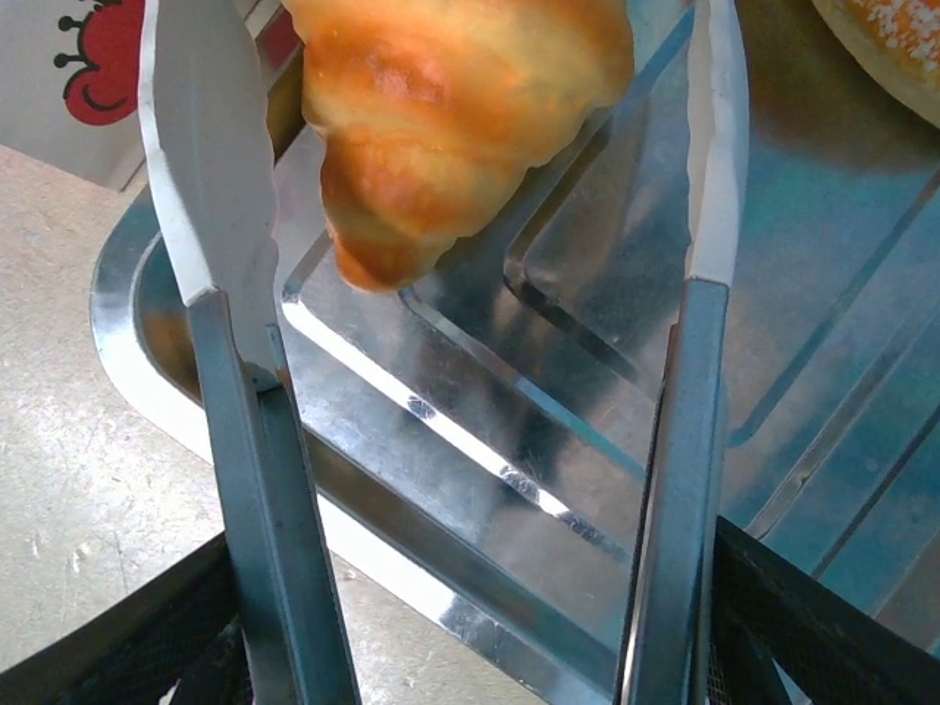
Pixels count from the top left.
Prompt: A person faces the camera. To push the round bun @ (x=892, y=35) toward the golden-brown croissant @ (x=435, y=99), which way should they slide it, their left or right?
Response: right

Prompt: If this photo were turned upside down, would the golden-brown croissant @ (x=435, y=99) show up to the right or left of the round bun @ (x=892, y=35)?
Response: right

